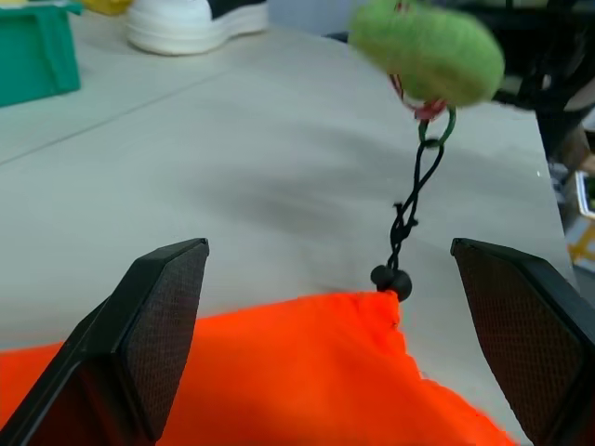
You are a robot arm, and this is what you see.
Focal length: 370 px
Q1. What's the distance to pixel (51, 67) from the camera position?
Options: 31.4 cm | 22.0 cm
A1. 31.4 cm

Q2. Pixel (496, 302) and pixel (72, 68): which is further from the camera?
Options: pixel (72, 68) | pixel (496, 302)
A2. pixel (72, 68)

Q3. Please compute the straight-line distance between pixel (566, 331) and pixel (327, 268).
Options: 15.8 cm | 66.4 cm | 135.9 cm | 32.4 cm
A3. 15.8 cm

Q4. Using depth, how far is pixel (496, 302) from pixel (51, 67)?
Options: 38.1 cm | 22.3 cm
A4. 38.1 cm

